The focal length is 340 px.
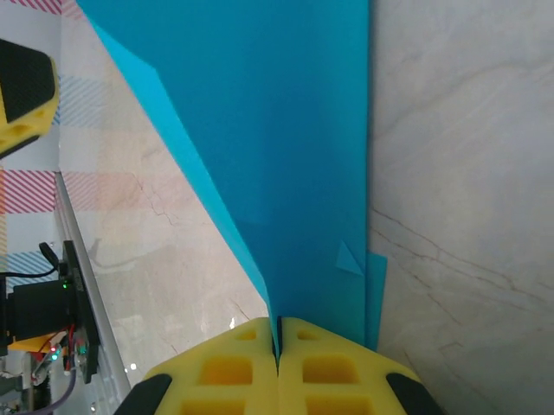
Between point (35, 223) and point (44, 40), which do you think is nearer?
point (44, 40)

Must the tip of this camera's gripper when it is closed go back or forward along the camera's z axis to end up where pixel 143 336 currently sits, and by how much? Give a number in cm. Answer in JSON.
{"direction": "forward", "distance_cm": 12.9}

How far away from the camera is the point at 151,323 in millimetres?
208

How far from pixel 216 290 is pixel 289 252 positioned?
0.071 meters

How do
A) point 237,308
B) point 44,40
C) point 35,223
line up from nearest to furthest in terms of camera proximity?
point 237,308, point 44,40, point 35,223

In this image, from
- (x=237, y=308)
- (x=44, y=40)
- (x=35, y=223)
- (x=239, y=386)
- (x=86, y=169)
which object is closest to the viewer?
(x=239, y=386)

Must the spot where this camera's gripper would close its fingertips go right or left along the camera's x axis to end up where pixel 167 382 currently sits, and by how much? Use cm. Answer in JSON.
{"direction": "left", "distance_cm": 2.0}

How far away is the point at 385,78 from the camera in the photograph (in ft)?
0.243

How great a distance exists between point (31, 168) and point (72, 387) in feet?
1.257

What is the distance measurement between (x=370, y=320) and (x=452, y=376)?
0.019 meters

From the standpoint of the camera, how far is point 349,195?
0.077 meters

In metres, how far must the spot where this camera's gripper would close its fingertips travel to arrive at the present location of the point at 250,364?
0.025

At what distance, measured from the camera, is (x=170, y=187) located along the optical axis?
17.6cm

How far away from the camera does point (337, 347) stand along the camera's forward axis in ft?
0.234

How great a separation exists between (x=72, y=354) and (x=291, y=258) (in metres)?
0.425

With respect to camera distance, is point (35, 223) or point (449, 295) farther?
point (35, 223)

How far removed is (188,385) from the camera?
6.0 centimetres

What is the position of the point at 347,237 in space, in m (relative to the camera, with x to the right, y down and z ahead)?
(0.017, 0.006, 0.077)

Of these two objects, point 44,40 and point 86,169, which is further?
point 44,40

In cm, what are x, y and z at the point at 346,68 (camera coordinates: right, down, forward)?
(1.6, -3.1, 7.4)

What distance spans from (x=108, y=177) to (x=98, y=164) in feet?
0.137

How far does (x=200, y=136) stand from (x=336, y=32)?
3.8 cm

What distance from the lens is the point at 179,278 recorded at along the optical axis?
6.70 inches

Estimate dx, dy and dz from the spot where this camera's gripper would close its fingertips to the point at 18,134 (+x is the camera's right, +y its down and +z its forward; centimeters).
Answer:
(-10.0, -6.4, 3.7)

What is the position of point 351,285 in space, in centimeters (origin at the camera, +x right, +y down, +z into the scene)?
(1.8, 1.8, 7.8)

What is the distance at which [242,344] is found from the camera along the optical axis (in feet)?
0.244

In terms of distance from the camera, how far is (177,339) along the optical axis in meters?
0.175
